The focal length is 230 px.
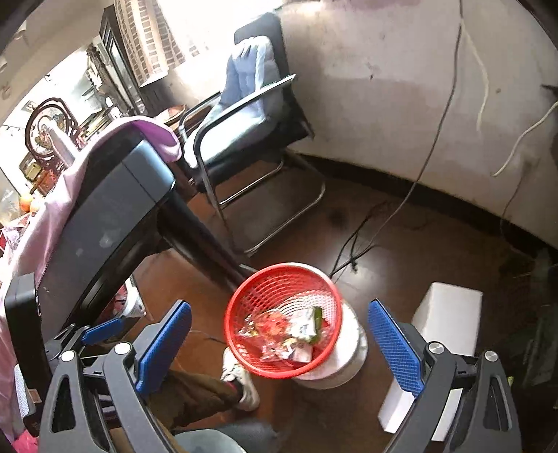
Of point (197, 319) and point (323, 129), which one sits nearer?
point (197, 319)

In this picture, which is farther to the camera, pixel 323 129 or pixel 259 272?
pixel 323 129

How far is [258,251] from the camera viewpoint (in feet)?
3.274

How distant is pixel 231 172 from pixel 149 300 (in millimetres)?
850

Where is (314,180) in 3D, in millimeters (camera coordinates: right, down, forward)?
(190, -246, 1181)

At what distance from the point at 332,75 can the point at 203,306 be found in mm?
1092

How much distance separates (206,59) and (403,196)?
130.2 cm

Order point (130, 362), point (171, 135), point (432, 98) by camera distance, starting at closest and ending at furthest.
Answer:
point (130, 362) → point (171, 135) → point (432, 98)

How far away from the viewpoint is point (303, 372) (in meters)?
0.275

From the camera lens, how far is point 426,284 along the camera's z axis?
63.6 centimetres

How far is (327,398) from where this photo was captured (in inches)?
20.54

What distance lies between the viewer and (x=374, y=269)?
2.479ft

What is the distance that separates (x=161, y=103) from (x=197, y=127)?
0.978 metres

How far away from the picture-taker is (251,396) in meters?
0.559

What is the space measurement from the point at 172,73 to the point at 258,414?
2.105 m

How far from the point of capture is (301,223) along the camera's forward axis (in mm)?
1018

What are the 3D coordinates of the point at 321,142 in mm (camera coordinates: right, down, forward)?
(203, -411, 1030)

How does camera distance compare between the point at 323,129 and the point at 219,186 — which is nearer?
the point at 323,129

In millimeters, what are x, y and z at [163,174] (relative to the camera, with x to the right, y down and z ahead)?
(-155, -72, 267)

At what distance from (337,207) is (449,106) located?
0.664m

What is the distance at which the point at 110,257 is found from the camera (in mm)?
240

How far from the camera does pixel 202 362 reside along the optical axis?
730mm

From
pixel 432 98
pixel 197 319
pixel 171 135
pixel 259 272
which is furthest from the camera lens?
pixel 197 319
